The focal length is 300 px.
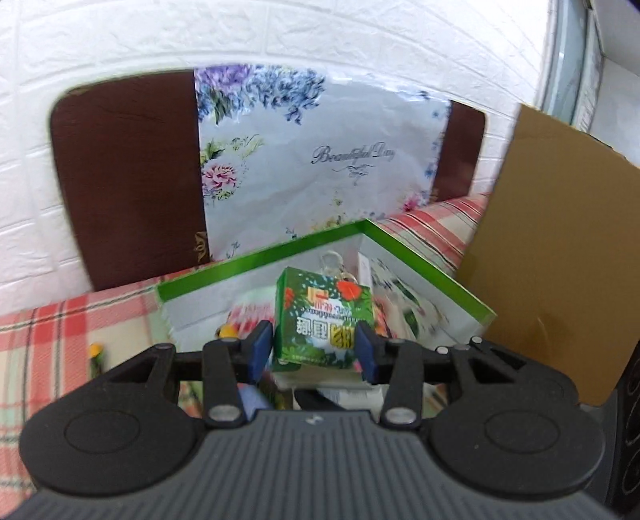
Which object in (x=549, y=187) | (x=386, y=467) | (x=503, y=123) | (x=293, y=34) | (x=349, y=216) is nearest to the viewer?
(x=386, y=467)

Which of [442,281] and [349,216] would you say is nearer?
[442,281]

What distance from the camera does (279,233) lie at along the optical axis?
0.43 m

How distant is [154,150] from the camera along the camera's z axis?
0.890ft

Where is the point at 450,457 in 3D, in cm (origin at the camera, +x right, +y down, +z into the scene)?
(2.6, 3.7, 4.2)

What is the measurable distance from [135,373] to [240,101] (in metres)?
0.30

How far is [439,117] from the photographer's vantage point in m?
0.49

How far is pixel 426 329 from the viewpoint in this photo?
0.941 ft

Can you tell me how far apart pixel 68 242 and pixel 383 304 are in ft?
1.21

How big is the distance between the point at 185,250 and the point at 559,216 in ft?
1.39

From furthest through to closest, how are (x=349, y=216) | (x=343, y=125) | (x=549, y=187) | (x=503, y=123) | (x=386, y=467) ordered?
(x=503, y=123) > (x=349, y=216) > (x=343, y=125) > (x=549, y=187) > (x=386, y=467)

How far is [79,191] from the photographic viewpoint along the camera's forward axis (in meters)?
0.24

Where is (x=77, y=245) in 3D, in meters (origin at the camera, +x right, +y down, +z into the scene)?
(-0.278, -0.015, 0.274)

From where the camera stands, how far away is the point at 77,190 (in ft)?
0.80

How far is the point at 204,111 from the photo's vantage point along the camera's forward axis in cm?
27.5

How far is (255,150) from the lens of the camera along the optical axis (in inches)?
13.25

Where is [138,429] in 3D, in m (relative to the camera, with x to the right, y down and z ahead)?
(-0.036, 0.036, 0.047)

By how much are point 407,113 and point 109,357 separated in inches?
21.22

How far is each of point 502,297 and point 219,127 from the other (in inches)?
14.43

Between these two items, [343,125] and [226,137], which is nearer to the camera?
[226,137]

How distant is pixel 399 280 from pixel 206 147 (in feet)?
0.87

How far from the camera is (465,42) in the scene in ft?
1.46

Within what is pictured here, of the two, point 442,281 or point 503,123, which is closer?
point 442,281
